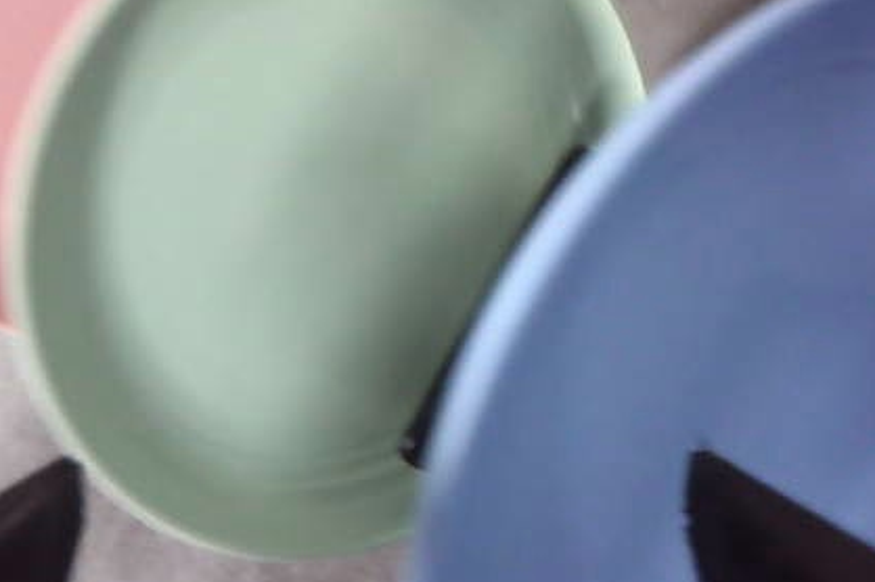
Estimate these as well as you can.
**Work out how the tool tip must move in its own frame to touch the green plate at (310, 114). (Unit: centimeters) No need to be exact.**
That's 2 centimetres to the left, 1 centimetre up and 16 centimetres forward.

**Work out how the tool tip must move in its own frame to touch the blue plate at (779, 277). (Unit: centimeters) No need to be exact.**
That's 7 centimetres to the right, 1 centimetre up and 6 centimetres forward.

